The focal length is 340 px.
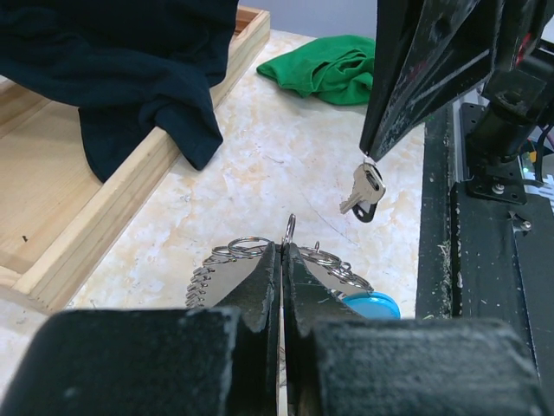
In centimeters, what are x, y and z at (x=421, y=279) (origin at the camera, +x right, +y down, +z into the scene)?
(14.6, 7.4, 35.3)

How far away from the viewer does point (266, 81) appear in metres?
0.546

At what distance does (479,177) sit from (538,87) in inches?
4.56

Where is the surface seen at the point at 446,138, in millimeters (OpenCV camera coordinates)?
(244, -104, 498)

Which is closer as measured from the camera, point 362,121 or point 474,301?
point 474,301

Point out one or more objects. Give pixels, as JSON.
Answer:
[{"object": "key", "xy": [363, 190]}]

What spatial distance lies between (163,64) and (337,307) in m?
0.374

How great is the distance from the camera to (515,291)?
1.095ft

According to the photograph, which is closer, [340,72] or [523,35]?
[523,35]

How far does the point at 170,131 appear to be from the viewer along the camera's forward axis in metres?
0.382

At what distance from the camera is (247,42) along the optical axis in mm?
537

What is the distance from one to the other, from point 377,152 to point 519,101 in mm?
292

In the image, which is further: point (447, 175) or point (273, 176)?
point (447, 175)

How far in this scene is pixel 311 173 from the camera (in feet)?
1.394

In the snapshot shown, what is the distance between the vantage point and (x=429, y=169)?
0.456m

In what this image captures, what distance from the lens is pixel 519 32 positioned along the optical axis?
6.02 inches

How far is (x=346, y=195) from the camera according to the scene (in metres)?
0.407

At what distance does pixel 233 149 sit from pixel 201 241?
144 millimetres
